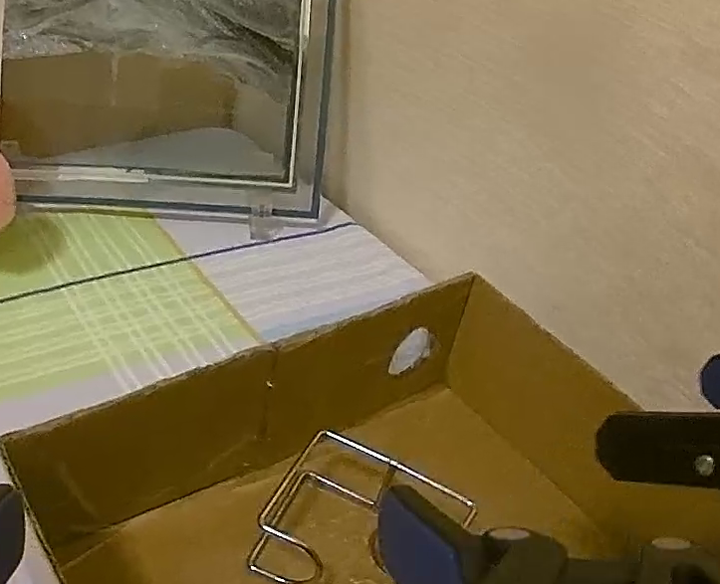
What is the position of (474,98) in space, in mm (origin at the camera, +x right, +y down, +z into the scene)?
(63, -102, 386)

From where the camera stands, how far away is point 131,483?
24.7cm

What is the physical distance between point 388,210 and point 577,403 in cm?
20.3

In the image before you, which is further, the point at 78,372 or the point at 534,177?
the point at 534,177

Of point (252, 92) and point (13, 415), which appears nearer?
point (13, 415)

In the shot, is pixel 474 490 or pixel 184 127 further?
pixel 184 127

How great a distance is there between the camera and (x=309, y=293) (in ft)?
1.331

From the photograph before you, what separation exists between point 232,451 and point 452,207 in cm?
20.5

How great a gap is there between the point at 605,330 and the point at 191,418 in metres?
0.211

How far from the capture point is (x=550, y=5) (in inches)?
13.08

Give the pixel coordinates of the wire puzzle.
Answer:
(324, 510)

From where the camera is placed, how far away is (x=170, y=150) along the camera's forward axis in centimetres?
42.3

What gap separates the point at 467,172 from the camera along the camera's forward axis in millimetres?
403

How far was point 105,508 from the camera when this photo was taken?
0.245 meters

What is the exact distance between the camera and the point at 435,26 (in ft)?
1.284

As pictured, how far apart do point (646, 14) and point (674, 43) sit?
0.059 ft

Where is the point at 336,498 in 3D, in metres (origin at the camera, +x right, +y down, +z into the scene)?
(-0.008, 0.082, 0.289)

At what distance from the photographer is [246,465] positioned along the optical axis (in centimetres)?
28.5
